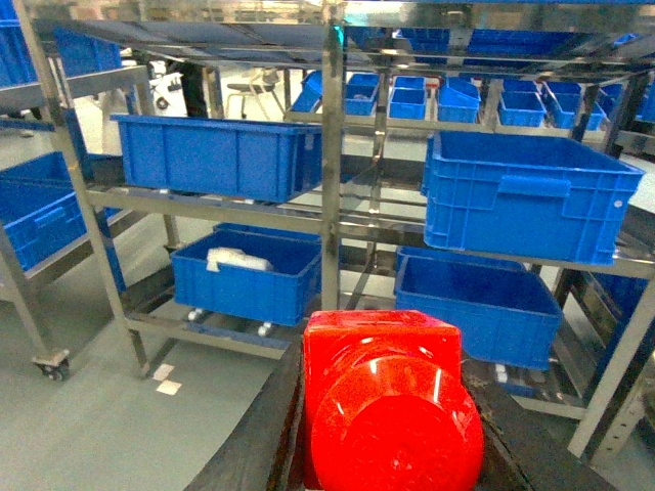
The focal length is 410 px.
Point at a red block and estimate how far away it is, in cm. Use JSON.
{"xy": [392, 416], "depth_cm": 6.3}
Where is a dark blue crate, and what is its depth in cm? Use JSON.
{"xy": [530, 196], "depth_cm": 67.0}
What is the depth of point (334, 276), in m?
0.962
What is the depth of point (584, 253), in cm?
69.0
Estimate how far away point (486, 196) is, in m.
0.685
